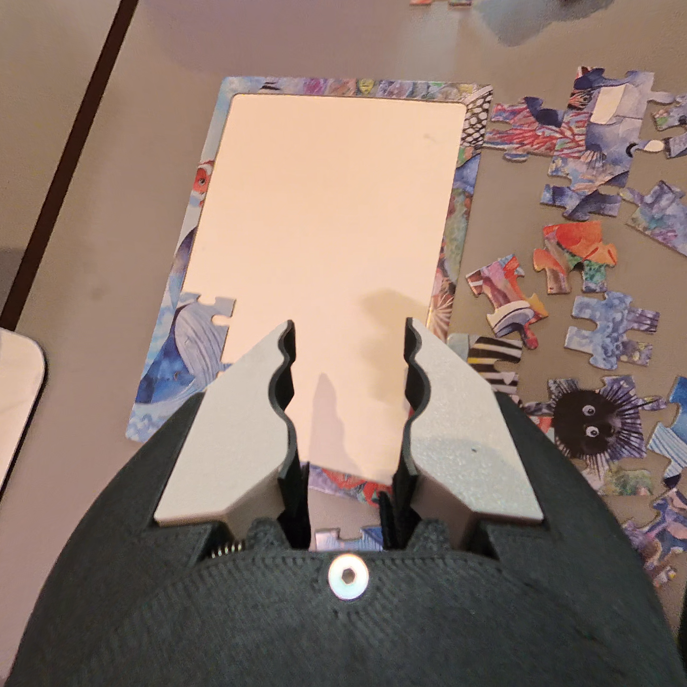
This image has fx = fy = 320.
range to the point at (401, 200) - 0.232 metres
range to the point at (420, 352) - 0.108 metres
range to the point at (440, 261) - 0.219 metres
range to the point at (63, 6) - 0.327 metres
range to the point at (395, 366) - 0.213 metres
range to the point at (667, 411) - 0.181 metres
